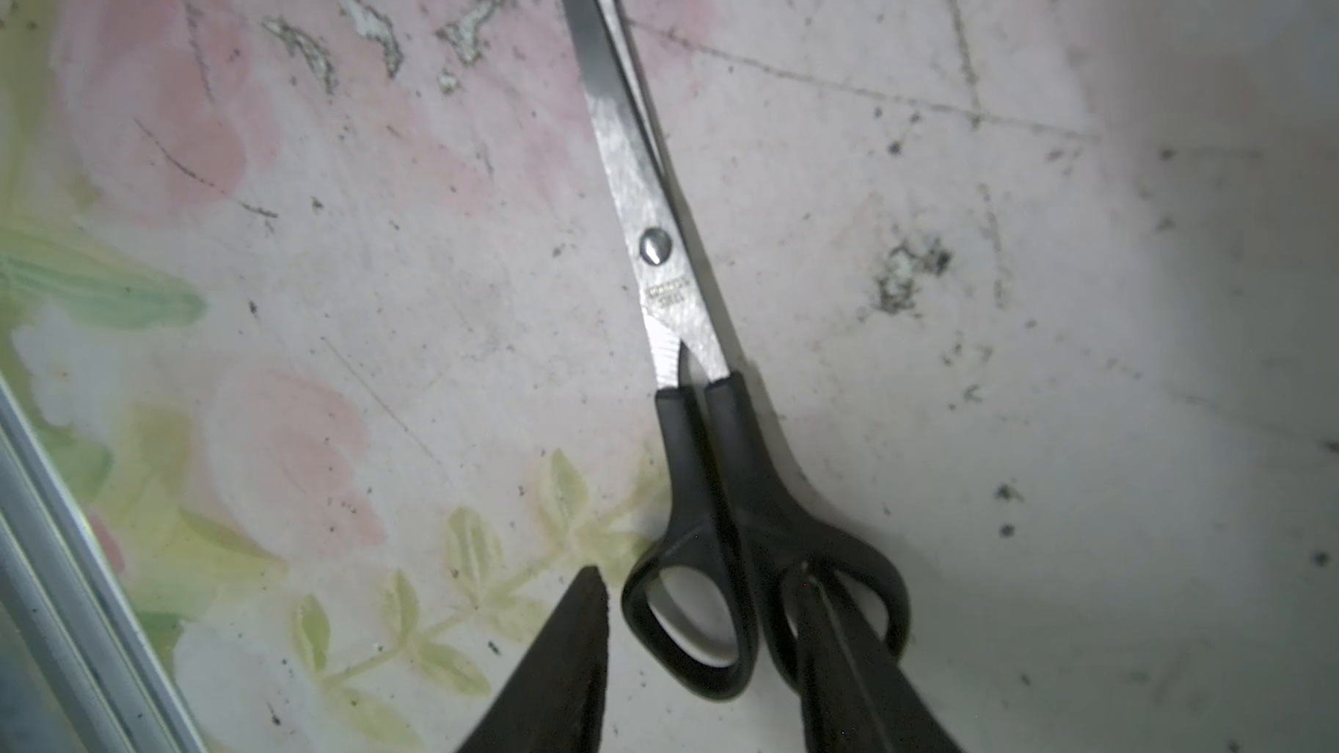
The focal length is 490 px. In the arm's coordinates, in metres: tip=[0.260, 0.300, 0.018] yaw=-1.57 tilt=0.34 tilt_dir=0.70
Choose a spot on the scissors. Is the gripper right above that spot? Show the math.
Scissors: pixel (740, 533)
Spot straight below the gripper: (703, 580)
Gap right in the picture ≈ 0.008 m
Gap up in the picture ≈ 0.011 m
Picture right, in the arm's axes = (cos(yaw), sin(yaw)) = (cos(-1.57), sin(-1.57)) = (0.001, -1.000)
Picture up, in the arm's axes = (-sin(yaw), cos(yaw)) = (1.000, 0.001)
Move = gap right × picture right + gap up × picture up = 0.008 × (0.001, -1.000) + 0.011 × (1.000, 0.001) = (0.011, -0.008) m
Target = tip + move = (0.260, 0.300) + (0.011, -0.008) = (0.271, 0.292) m
Distance to move = √(0.011² + (-0.008)²) = 0.014 m
Lined up (within 0.02 m)? 0.014 < 0.02, so yes
